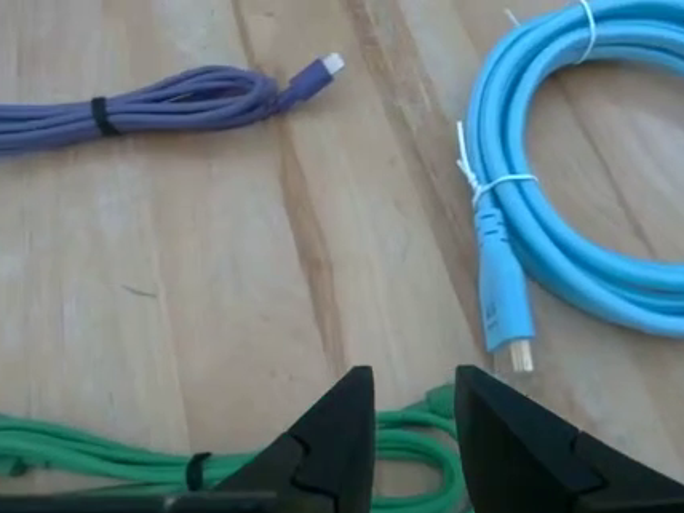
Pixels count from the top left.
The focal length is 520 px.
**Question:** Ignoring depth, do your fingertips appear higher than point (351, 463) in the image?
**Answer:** Yes.

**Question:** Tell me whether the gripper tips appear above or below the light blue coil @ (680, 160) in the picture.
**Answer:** The gripper tips appear below the light blue coil @ (680, 160) in the picture.

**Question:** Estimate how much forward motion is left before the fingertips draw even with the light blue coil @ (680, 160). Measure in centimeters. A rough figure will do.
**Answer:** Roughly 11 cm ahead of the tips.

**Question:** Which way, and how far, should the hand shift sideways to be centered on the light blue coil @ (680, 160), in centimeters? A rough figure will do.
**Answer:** 11 cm to the right.

